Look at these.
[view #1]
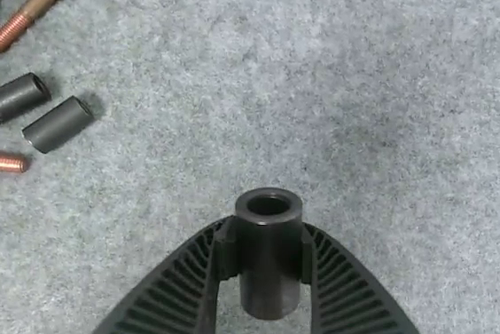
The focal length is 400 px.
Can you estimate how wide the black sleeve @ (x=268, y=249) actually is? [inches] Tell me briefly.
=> Probably around 0.8 in.
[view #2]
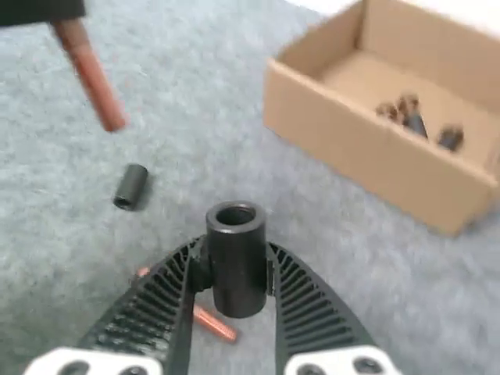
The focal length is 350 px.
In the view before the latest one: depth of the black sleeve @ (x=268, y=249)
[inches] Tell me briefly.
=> Roughly 4.7 in from the viewpoint.
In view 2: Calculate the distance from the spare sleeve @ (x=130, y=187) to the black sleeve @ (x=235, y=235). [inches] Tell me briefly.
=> 7.1 in
